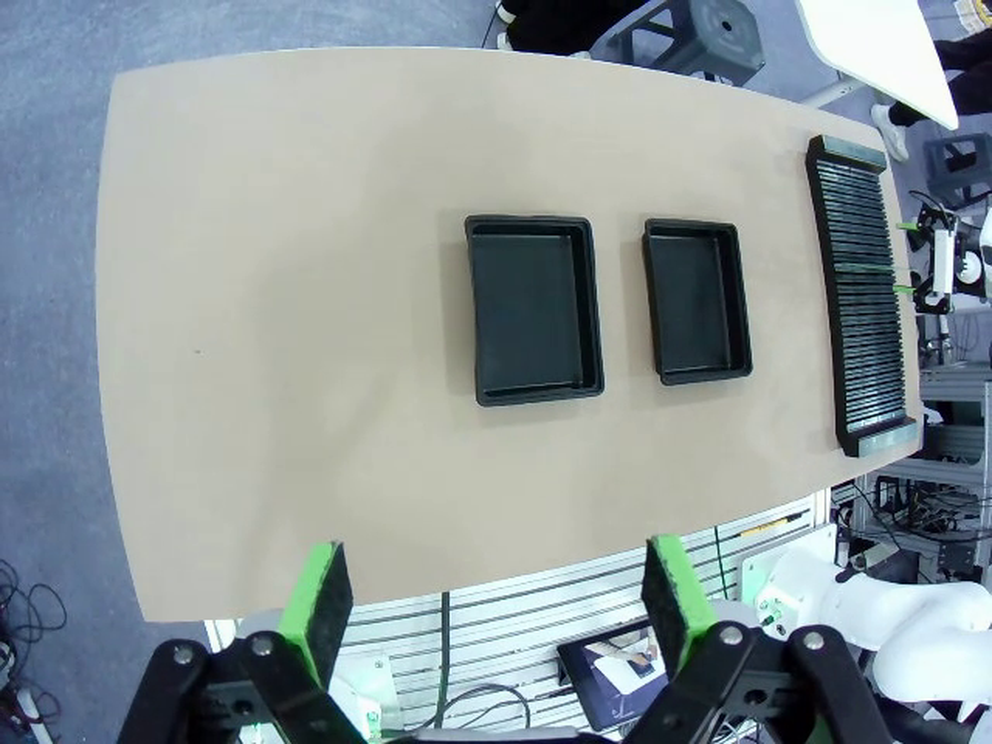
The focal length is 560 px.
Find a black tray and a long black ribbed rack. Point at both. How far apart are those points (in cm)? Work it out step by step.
Black tray: pixel (538, 352), depth ≈ 59.1 cm
Long black ribbed rack: pixel (853, 225), depth ≈ 72.1 cm
Offset across the image ≈ 54.9 cm
Depth offset = 72.1 - 59.1 = 13.0 cm
Total distance = sqrt(offset across the image^2 + depth offset^2) = sqrt(54.9^2 + 13.0^2) = 56.4 cm
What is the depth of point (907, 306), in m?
0.79
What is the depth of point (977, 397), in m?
1.35
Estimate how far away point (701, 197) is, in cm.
65.5
